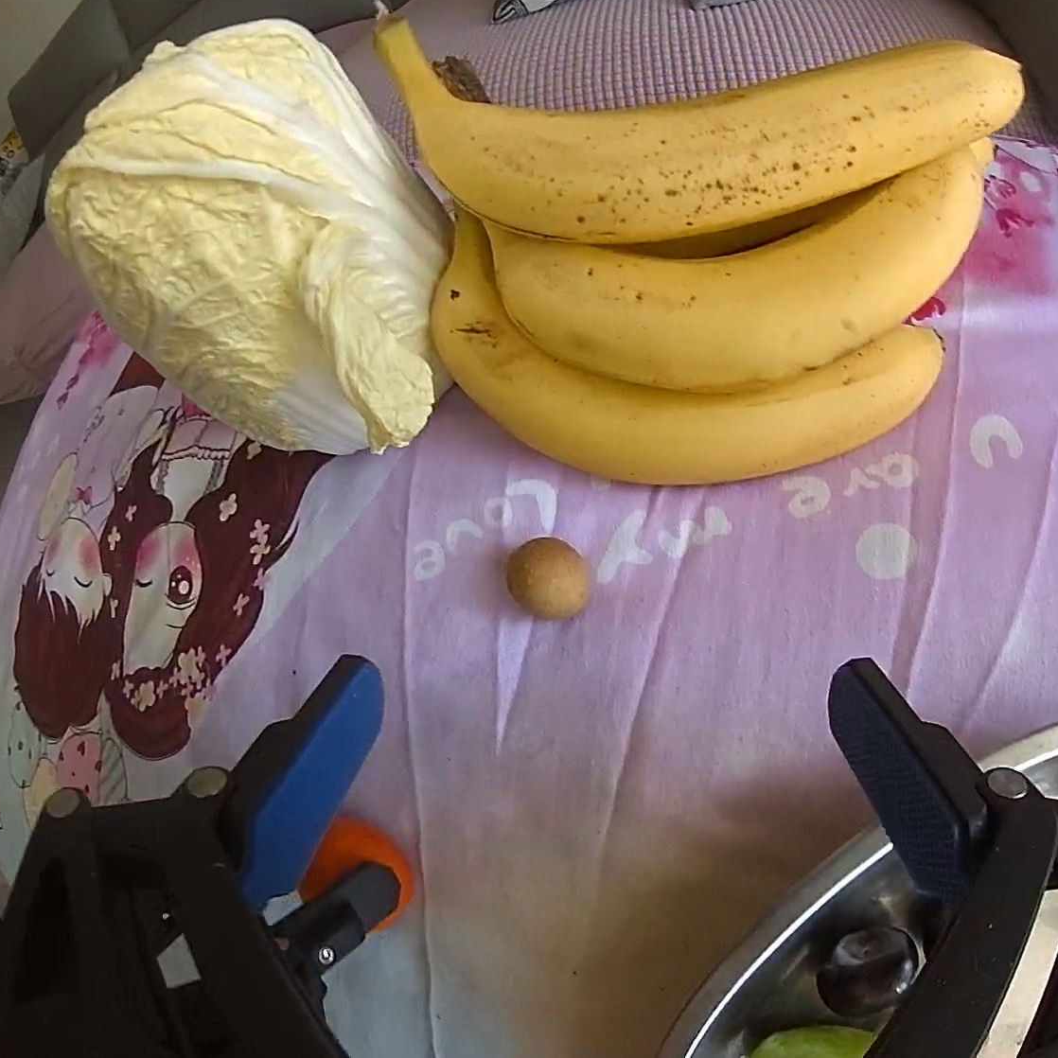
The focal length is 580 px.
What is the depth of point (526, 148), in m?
0.12
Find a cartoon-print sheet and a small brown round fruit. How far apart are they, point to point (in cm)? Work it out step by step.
Cartoon-print sheet: at (530, 803), depth ≈ 16.0 cm
Small brown round fruit: at (545, 569), depth ≈ 16.7 cm
Offset in the image plane ≈ 7.4 cm
Depth offset = 16.7 - 16.0 = 0.7 cm
Total distance = √(offset in the image plane² + depth offset²) = √(7.4² + 0.7²) = 7.4 cm
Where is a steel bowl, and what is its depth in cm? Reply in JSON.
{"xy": [814, 923], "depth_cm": 11.1}
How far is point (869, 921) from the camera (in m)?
0.12
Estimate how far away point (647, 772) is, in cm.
15.5
